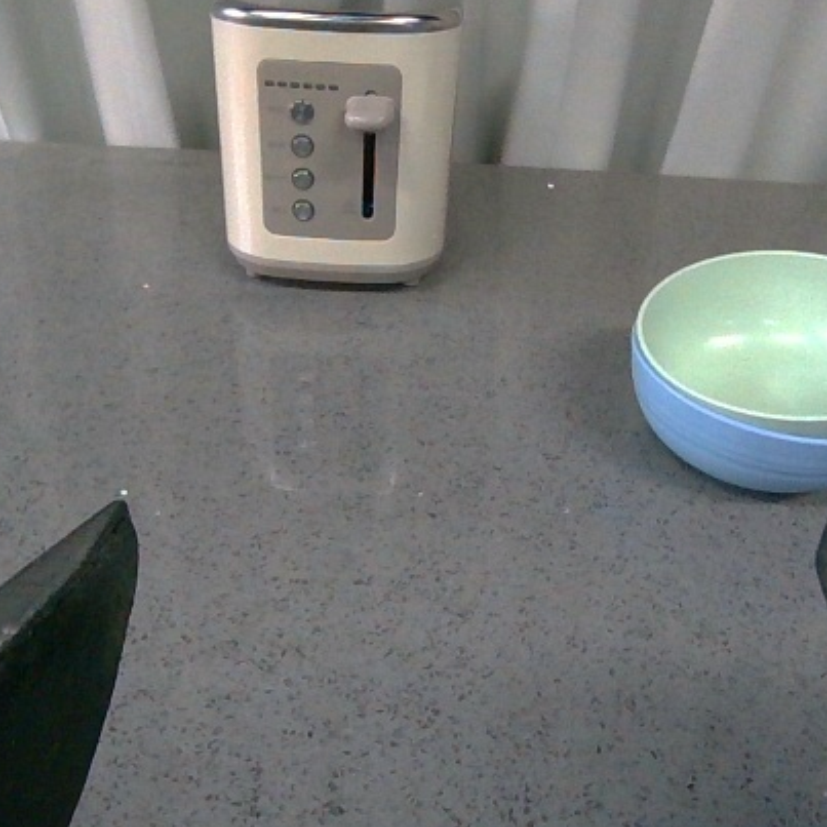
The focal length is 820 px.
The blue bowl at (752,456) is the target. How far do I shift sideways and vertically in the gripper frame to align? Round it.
6 in right; 6 in down.
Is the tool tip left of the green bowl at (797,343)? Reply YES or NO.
YES.
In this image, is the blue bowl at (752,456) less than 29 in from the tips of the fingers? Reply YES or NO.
YES.
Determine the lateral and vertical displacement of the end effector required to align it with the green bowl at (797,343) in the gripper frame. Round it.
8 in right; 6 in down.
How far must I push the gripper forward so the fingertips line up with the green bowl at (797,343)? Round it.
Roughly 12 in.
